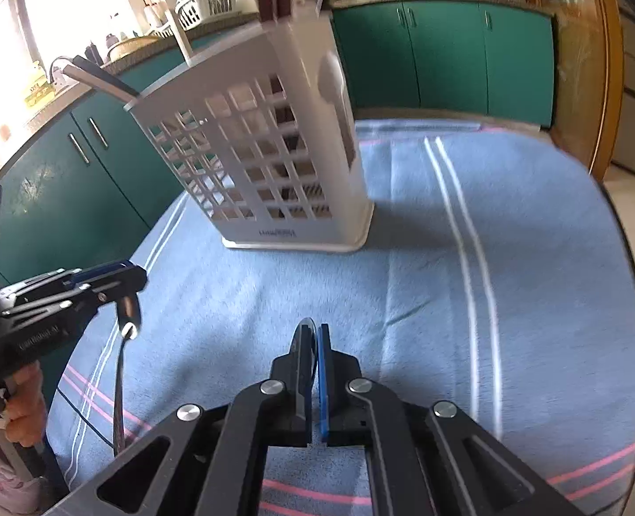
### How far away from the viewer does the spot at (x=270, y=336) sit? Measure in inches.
approximately 6.9 in

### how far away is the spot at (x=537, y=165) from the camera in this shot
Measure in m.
approximately 0.197 m

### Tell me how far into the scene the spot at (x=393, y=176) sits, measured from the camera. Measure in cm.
approximately 24.5 cm

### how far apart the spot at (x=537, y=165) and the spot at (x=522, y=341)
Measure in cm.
approximately 19.2 cm

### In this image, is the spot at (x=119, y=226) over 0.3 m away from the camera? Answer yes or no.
yes

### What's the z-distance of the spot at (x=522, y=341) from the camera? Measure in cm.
approximately 12.1 cm

